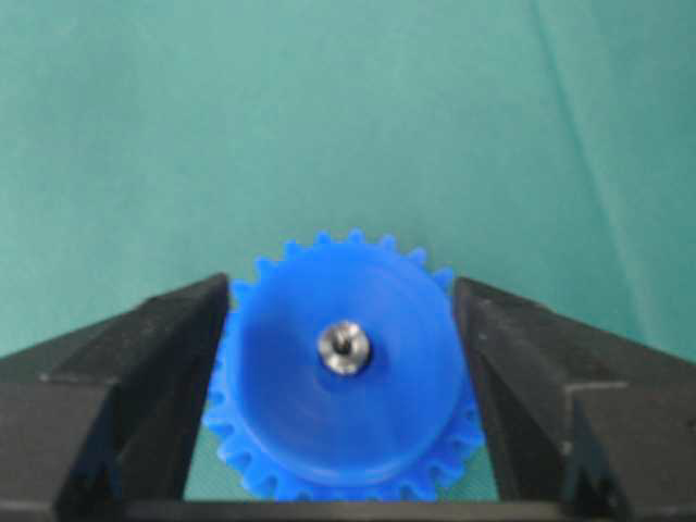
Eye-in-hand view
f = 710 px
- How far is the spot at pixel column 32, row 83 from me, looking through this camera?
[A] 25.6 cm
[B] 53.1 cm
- [A] 25.6 cm
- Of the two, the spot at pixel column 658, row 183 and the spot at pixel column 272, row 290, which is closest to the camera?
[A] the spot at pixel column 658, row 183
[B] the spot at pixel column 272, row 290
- [B] the spot at pixel column 272, row 290
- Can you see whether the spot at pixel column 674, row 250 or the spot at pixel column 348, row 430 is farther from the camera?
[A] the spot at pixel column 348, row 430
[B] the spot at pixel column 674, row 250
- [B] the spot at pixel column 674, row 250
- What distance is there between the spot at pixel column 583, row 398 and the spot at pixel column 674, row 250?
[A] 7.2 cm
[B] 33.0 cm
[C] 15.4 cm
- [C] 15.4 cm
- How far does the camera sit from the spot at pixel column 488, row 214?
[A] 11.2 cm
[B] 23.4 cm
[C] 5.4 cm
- [B] 23.4 cm
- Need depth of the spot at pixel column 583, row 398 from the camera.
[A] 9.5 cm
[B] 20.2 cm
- [A] 9.5 cm
